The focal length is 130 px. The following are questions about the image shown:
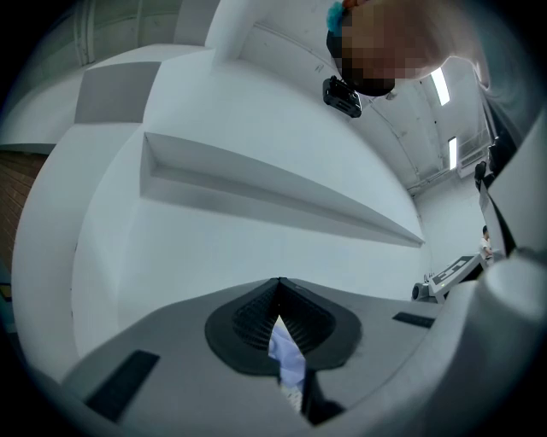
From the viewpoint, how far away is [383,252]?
93.7 cm

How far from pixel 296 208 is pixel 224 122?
1.564 ft

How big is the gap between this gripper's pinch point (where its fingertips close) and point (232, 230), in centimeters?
37.2

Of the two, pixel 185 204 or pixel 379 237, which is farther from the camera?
pixel 379 237

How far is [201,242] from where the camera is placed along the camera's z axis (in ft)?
1.258

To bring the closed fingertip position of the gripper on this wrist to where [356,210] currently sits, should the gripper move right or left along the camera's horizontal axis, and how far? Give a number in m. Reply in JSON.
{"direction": "right", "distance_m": 0.504}

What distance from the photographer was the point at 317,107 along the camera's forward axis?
3.399ft

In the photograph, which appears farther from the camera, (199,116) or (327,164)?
(327,164)

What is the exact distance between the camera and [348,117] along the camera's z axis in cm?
144.4

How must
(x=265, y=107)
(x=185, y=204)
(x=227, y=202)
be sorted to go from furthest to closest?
1. (x=265, y=107)
2. (x=227, y=202)
3. (x=185, y=204)

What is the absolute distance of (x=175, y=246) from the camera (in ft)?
1.120

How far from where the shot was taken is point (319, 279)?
1.766 ft

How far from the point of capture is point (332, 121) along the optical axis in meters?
1.051

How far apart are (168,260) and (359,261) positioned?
3.173ft

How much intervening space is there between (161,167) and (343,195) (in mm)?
797

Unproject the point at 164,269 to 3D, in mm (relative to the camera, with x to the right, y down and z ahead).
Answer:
(-333, 159, 302)

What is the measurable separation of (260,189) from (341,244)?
54.2cm

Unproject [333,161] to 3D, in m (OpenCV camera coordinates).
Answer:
(0.327, -0.310, 0.656)

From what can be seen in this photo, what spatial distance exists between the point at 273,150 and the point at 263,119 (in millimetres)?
205

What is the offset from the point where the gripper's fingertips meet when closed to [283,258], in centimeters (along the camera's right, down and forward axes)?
(2.4, 11.2, 38.8)

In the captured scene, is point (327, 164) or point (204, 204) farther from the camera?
point (327, 164)

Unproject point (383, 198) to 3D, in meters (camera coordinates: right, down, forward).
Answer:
(0.932, -0.159, 0.920)

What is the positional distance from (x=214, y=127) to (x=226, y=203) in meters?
0.275

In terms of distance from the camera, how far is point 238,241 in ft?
1.450

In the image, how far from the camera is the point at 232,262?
0.409 metres

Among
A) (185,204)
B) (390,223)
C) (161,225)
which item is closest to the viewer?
(161,225)

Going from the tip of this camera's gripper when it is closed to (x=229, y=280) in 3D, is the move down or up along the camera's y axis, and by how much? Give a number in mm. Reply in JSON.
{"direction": "down", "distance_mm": 154}
